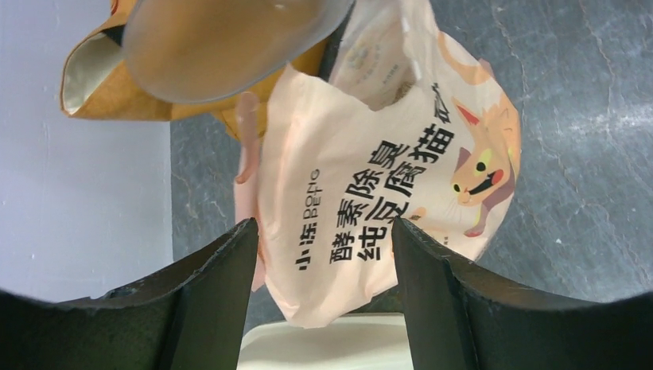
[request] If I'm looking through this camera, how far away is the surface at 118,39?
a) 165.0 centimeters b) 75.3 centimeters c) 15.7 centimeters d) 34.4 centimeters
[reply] d
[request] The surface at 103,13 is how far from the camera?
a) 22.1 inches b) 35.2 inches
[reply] a
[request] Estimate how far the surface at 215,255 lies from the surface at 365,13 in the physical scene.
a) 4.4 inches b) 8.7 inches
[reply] b
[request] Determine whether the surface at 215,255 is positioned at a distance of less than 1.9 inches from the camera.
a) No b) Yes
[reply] a
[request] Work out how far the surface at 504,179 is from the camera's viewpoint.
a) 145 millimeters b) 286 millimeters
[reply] b
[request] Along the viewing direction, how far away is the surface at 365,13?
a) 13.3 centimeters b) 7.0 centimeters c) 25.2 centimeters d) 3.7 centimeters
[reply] c
